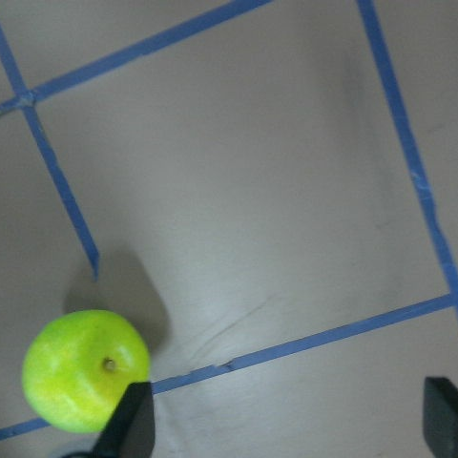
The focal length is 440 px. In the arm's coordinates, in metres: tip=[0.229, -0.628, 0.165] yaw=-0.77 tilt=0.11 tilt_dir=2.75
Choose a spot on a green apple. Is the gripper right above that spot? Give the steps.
Green apple: at (85, 370)
Spot straight below the gripper: (292, 273)
Offset right in the picture: about -0.132 m
Offset up in the picture: about -0.049 m
Picture right, in the arm's axes = (cos(yaw), sin(yaw)) = (cos(-0.77), sin(-0.77)) = (0.718, -0.696)
Picture up, in the arm's axes = (-sin(yaw), cos(yaw)) = (0.696, 0.718)
Move = offset right * picture right + offset up * picture up = -0.132 * (0.718, -0.696) + (-0.049) * (0.696, 0.718) = (-0.129, 0.057) m
Target = tip + move = (0.229, -0.628) + (-0.129, 0.057) = (0.100, -0.571) m
Length of the move = sqrt((-0.129)^2 + 0.057^2) = 0.141 m
Lined up (within 0.02 m)? 0.141 >= 0.02, so no
